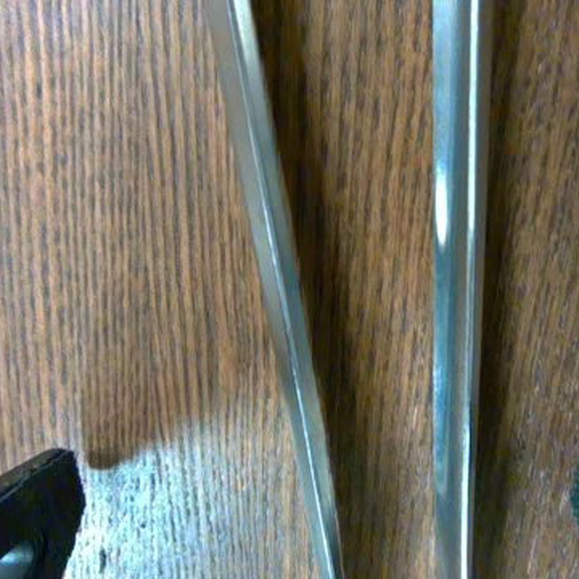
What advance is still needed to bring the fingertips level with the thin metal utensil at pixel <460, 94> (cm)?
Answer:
I'd say 1.2 centimetres.
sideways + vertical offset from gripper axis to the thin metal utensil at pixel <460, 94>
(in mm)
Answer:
Go 20 millimetres to the right and 64 millimetres up.
